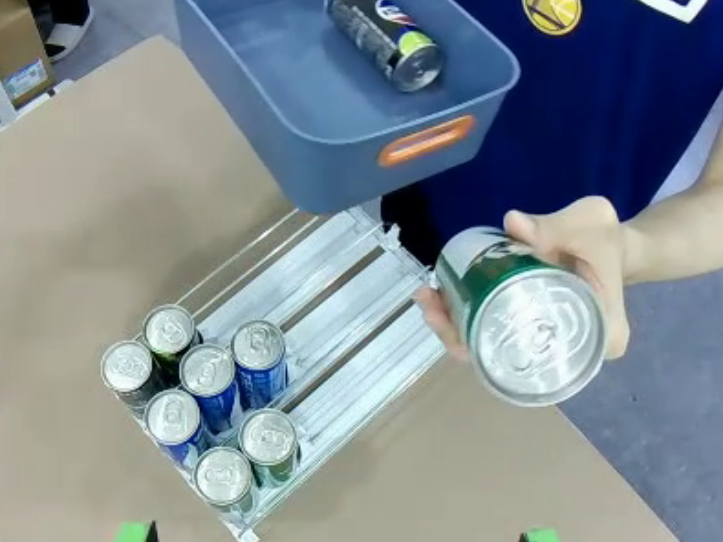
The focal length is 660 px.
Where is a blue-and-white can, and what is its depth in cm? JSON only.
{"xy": [207, 365], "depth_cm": 60.0}
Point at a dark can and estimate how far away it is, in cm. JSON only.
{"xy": [374, 22], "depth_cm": 45.6}
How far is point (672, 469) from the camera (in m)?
1.668
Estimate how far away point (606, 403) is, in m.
1.723
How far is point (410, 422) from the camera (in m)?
0.736
